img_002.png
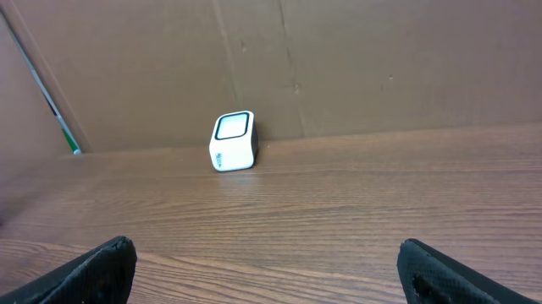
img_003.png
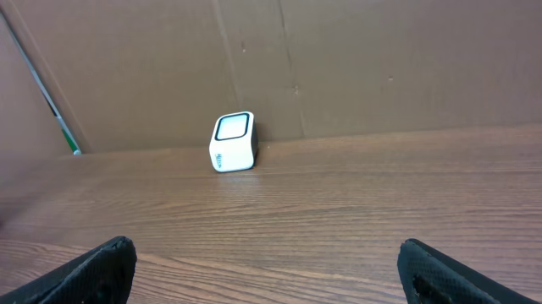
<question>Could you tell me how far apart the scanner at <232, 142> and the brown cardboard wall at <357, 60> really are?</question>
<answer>29.9cm.</answer>
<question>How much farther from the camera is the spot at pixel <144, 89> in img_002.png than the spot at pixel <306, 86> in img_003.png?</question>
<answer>15.3cm.</answer>
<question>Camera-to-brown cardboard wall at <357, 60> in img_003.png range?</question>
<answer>54.7cm.</answer>
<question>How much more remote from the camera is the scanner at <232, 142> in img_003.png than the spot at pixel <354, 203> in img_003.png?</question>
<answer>15.8cm.</answer>
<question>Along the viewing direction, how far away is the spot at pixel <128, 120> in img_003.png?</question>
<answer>83.3cm.</answer>
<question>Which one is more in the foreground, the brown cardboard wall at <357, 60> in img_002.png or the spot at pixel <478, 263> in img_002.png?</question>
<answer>The spot at pixel <478, 263> in img_002.png.</answer>
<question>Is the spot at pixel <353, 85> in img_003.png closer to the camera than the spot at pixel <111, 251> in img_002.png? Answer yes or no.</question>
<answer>No.</answer>
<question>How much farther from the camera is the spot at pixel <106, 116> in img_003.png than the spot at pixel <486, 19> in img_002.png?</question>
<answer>40.8cm.</answer>
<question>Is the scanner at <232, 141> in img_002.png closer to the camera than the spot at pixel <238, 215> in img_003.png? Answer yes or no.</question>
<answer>No.</answer>
